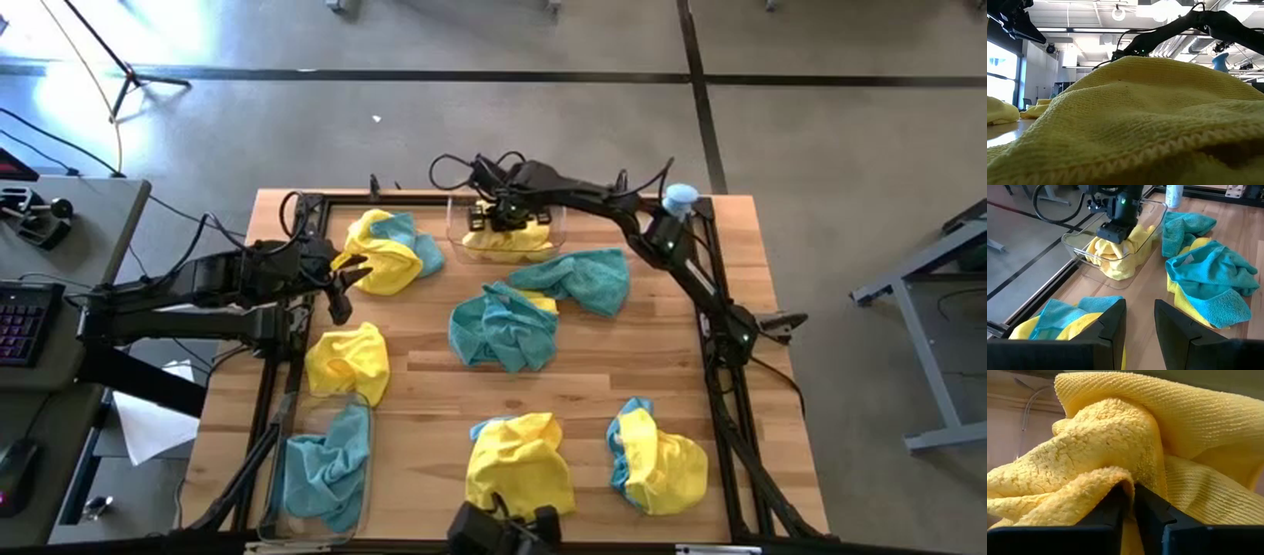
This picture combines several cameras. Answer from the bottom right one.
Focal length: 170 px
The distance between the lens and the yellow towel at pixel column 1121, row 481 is 87 mm.
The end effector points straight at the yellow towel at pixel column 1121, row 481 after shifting 7 mm to the left and 16 mm up.
